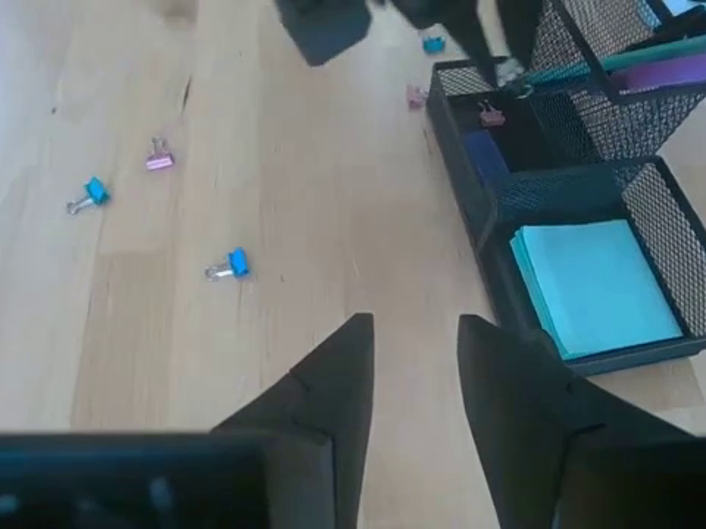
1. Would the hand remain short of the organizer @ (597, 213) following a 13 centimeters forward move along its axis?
yes
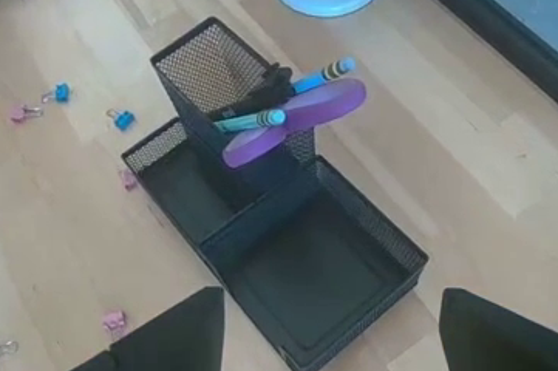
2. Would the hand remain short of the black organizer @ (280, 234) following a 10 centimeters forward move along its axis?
yes
